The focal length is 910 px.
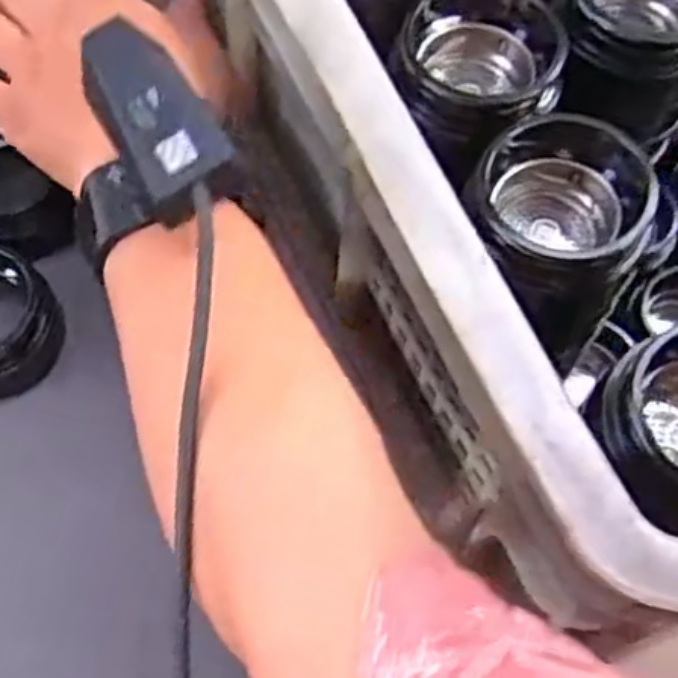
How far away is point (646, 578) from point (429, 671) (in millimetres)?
84

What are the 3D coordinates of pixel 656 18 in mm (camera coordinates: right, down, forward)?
(126, -126, 403)

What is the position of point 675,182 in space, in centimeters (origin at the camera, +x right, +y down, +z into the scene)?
(19.5, -8.8, 57.5)

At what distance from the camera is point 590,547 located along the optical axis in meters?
0.269

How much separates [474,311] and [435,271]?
21 mm

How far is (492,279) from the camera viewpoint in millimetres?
311

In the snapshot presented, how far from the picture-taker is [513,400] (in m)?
0.291

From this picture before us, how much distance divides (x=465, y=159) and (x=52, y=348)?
0.652 ft

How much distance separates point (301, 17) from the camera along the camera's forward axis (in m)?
0.367

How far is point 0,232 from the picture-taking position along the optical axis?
43.6cm

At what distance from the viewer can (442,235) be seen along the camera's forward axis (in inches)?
12.63

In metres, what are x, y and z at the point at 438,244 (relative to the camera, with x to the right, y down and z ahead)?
(0.032, -0.030, 0.319)

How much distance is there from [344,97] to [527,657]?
8.48 inches

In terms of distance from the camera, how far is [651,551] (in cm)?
27.0

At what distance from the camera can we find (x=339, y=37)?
1.187ft

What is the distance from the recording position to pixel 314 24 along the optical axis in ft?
1.193

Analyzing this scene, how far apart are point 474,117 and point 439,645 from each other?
208 millimetres
